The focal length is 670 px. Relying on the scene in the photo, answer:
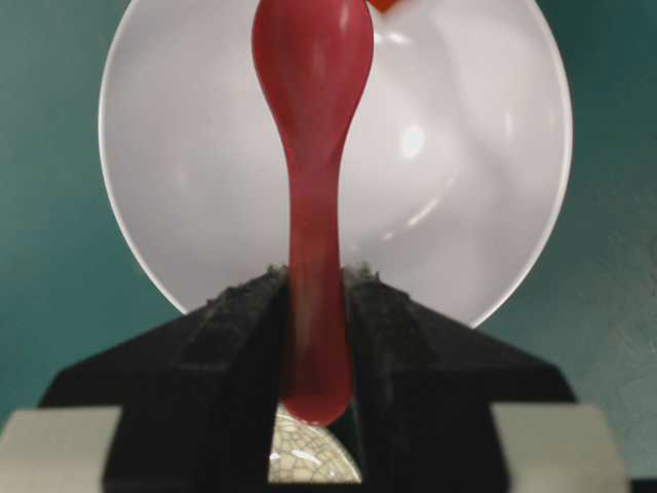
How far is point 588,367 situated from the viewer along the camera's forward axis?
0.930 feet

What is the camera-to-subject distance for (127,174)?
0.243 meters

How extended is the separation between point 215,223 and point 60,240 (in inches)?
4.00

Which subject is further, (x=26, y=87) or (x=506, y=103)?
(x=26, y=87)

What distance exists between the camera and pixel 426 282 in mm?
252

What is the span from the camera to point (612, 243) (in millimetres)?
271

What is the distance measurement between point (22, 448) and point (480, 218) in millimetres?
199

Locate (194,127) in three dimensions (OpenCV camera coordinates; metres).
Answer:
(-0.052, -0.052, 0.269)

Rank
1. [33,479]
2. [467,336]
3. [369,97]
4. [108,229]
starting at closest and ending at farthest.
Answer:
[33,479], [467,336], [369,97], [108,229]

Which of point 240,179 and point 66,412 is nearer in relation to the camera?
point 66,412

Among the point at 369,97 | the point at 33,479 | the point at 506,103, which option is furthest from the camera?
the point at 369,97

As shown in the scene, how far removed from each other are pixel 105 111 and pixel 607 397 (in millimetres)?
232

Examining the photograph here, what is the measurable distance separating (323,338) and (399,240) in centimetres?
12.4

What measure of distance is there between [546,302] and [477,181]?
0.066 metres

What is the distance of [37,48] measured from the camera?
31.1cm

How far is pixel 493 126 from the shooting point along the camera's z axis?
0.798ft

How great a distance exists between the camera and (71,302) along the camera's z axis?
1.097 feet

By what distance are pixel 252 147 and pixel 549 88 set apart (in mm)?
125

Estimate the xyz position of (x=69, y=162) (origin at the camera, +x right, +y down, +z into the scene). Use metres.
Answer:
(-0.122, -0.044, 0.319)

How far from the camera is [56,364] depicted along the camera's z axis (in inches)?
13.54

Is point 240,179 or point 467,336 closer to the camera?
point 467,336

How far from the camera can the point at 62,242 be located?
0.328 metres

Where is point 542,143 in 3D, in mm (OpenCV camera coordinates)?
(71, -37, 217)
